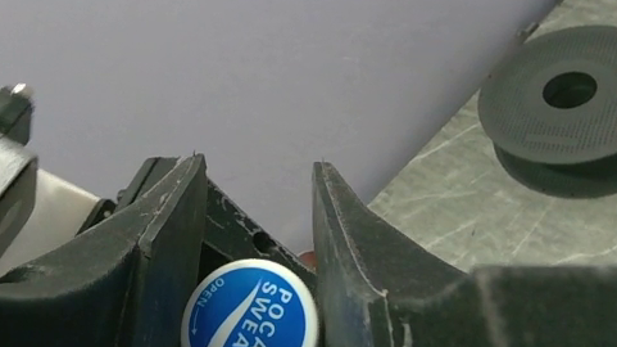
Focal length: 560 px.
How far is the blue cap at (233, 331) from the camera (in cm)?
11.1
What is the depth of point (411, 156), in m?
0.78
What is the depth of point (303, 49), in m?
0.65
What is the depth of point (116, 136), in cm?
57.2
